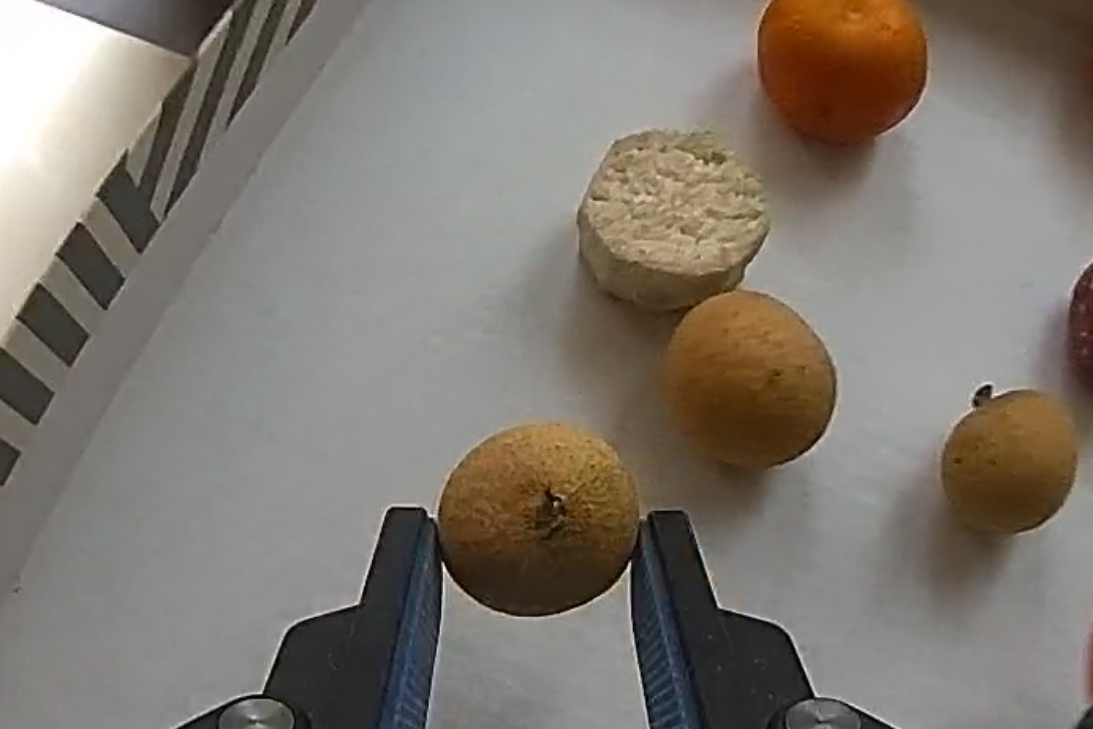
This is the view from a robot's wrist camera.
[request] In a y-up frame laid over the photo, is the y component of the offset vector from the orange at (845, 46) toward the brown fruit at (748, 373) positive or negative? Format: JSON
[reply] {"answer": "negative"}
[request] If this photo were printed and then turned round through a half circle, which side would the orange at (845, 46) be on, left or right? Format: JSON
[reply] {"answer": "left"}
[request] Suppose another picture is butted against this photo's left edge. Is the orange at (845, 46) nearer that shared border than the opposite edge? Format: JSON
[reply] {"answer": "no"}
